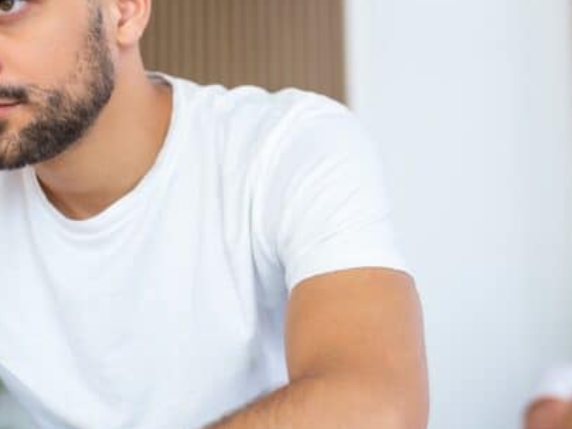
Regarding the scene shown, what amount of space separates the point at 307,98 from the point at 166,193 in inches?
7.2

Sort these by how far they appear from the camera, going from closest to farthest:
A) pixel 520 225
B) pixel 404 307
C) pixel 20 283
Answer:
1. pixel 404 307
2. pixel 20 283
3. pixel 520 225

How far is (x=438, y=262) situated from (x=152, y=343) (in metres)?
3.52

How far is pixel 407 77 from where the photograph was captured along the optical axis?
5.01m

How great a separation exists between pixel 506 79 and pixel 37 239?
362cm

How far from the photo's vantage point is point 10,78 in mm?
1442

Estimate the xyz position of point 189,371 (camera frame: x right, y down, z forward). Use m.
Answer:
(-0.10, 0.16, 1.38)

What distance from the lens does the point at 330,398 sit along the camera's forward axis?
3.66ft

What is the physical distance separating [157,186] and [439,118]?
3576 mm

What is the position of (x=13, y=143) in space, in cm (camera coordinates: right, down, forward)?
(-29, -8, 144)

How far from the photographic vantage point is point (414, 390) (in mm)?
1167

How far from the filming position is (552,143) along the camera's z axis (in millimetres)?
4869

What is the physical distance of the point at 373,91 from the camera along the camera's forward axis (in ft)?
16.5

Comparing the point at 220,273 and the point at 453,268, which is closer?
the point at 220,273

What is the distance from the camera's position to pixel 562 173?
4.84 metres

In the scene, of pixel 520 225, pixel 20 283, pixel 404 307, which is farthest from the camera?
pixel 520 225

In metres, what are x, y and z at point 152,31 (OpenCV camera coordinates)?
(-0.51, -0.69, 5.13)

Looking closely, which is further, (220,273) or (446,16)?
(446,16)

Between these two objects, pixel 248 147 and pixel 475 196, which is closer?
pixel 248 147

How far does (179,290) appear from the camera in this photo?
4.62ft

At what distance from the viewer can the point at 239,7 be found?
200 inches

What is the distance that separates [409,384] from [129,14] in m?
0.63

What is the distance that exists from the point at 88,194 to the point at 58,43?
0.17 metres
